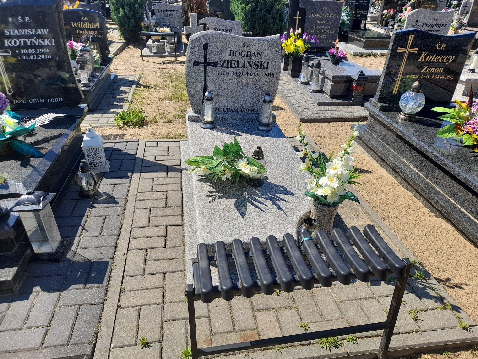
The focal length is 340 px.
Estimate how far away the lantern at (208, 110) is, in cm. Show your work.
Opposite edges: (207, 91), (207, 129)
Physical size ≈ 32.2 cm
Size in the image = 129 - 91 = 38 px
Distance from the camera = focal length · physical size / size in the image = 340 · 32.2 / 38 = 288.1 cm
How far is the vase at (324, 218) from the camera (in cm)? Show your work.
Opposite edges: (336, 205), (329, 236)
Physical size ≈ 18.0 cm
Size in the image = √((336 - 329)² + (236 - 205)²) = 32 px
Distance from the camera = focal length · physical size / size in the image = 340 · 18.0 / 32 = 191.2 cm
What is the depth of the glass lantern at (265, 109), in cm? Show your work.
Opposite edges: (267, 92), (264, 131)
Physical size ≈ 32.7 cm
Size in the image = √((267 - 264)² + (131 - 92)²) = 39 px
Distance from the camera = focal length · physical size / size in the image = 340 · 32.7 / 39 = 285.1 cm
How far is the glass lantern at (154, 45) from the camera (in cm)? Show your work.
Opposite edges: (152, 38), (154, 54)
Physical size ≈ 30.9 cm
Size in the image = √((154 - 152)² + (54 - 38)²) = 16 px
Distance from the camera = focal length · physical size / size in the image = 340 · 30.9 / 16 = 656.6 cm
